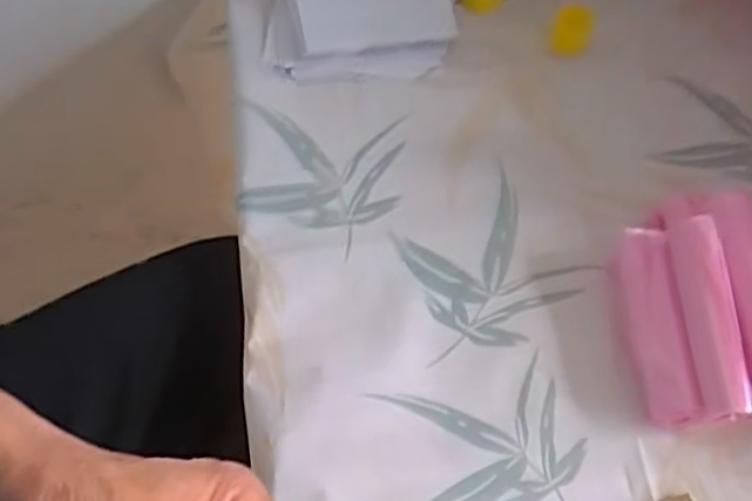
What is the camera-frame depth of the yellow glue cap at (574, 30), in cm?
57.4
